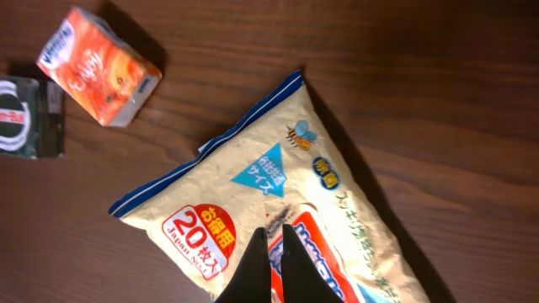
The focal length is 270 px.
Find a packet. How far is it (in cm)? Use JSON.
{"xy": [90, 62], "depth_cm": 18.5}
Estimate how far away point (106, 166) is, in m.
0.227
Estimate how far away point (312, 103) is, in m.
0.181
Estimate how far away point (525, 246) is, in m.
0.160
